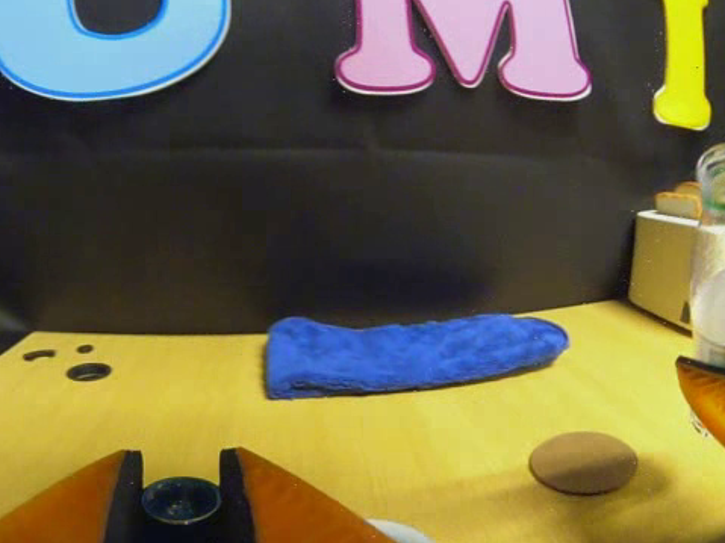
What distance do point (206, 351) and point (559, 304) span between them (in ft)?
1.705

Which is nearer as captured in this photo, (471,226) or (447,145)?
(447,145)

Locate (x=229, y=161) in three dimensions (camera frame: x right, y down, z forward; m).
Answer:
(-0.143, -0.139, 0.500)

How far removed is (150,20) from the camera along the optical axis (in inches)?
16.27

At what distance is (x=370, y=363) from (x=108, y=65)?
0.470m

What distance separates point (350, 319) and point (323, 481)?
31.7 cm

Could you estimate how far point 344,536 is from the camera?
3.95 inches

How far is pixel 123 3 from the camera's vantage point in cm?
39.6

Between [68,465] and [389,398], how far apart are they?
0.315 meters

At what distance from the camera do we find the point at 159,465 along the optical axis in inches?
13.32

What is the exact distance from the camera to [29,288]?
0.523 m

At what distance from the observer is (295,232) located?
558 mm

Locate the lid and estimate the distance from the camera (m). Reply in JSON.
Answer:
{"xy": [180, 502], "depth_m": 0.119}

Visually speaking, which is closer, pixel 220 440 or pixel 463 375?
pixel 220 440

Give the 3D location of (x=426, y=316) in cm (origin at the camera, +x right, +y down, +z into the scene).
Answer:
(9.0, 6.9, 65.5)

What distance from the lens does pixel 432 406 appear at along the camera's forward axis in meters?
0.470

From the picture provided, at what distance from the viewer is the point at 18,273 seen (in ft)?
1.652

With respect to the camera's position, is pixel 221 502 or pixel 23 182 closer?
pixel 221 502
